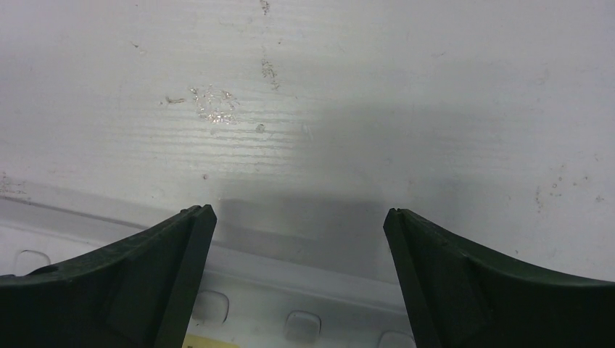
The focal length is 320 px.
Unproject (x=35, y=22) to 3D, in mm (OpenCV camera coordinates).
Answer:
(-139, -78, 161)

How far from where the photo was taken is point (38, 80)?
0.16 m

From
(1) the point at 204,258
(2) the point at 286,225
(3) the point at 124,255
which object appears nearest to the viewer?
(3) the point at 124,255

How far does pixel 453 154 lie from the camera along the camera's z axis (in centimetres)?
15.9

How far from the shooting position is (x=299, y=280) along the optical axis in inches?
6.25

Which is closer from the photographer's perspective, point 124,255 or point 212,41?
point 124,255

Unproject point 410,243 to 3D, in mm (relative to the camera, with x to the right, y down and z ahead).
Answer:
(40, 27, 120)

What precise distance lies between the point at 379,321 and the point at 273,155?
0.10 metres

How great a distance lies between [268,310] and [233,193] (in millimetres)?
60

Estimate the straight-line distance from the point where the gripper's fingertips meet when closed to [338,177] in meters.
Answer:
0.03

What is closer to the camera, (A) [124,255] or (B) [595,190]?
(A) [124,255]

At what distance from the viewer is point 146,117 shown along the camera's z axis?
163 millimetres

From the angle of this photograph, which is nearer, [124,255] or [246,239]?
[124,255]

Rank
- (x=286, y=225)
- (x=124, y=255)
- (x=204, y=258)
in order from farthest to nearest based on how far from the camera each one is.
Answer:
(x=286, y=225) → (x=204, y=258) → (x=124, y=255)

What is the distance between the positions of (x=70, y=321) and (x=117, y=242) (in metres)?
0.04

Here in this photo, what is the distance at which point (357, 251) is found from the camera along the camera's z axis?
0.17 m

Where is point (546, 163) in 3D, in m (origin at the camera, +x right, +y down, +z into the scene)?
(0.122, -0.005, 0.158)

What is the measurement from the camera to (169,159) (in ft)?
0.54

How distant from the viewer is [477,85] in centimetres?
15.5

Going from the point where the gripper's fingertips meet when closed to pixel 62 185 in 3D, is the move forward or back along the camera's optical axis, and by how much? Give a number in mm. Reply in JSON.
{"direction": "forward", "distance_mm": 19}

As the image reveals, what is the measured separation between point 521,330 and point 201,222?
116 millimetres

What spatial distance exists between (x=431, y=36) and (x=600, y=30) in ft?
0.27

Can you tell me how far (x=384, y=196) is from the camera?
162 mm

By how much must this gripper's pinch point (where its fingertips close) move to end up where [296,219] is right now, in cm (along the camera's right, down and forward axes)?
(-0.2, 0.6, 1.5)

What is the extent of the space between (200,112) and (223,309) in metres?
0.10

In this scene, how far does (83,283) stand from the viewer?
0.209ft

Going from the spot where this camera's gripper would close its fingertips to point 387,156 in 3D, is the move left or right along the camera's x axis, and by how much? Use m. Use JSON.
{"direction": "right", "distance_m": 0.045}
